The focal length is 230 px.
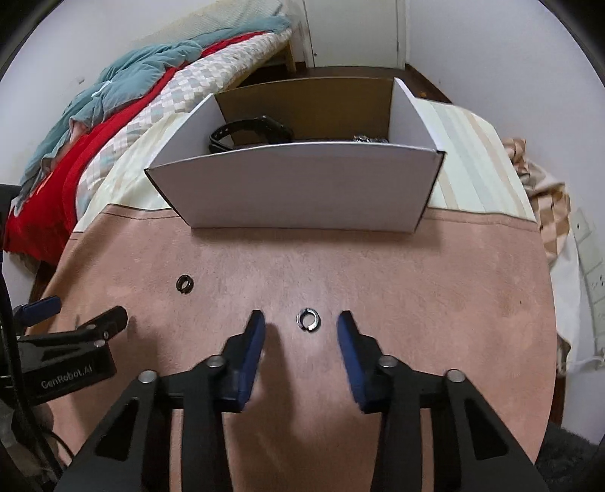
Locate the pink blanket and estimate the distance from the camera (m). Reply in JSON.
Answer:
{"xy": [378, 273], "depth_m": 0.139}

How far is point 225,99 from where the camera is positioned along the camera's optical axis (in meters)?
0.180

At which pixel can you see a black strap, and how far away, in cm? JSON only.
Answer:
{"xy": [249, 132], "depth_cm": 21.3}

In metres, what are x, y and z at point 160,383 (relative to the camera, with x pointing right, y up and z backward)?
(-0.051, -0.046, -0.064)

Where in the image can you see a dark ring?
(185, 283)

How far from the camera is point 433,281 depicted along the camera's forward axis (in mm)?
130

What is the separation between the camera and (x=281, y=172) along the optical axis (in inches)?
4.66

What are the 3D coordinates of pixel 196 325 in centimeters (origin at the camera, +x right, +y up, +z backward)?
(-6.8, -4.5, -13.7)

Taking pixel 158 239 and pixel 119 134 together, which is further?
pixel 119 134

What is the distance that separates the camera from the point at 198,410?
0.052 m

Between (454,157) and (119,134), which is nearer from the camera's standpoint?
(454,157)

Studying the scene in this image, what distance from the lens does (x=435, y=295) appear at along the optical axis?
0.411ft

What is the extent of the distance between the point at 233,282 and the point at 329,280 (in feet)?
0.206

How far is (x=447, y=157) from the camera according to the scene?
0.182 meters

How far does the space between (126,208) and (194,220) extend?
111 millimetres

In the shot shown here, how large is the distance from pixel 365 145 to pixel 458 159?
0.160m

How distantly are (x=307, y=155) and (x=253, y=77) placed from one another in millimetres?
2238

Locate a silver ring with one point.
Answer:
(308, 320)

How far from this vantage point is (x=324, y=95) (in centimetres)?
17.1

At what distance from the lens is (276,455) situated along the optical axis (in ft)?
0.304

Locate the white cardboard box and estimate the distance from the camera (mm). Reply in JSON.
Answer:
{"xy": [302, 189], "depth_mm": 128}

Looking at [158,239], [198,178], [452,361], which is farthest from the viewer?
[158,239]
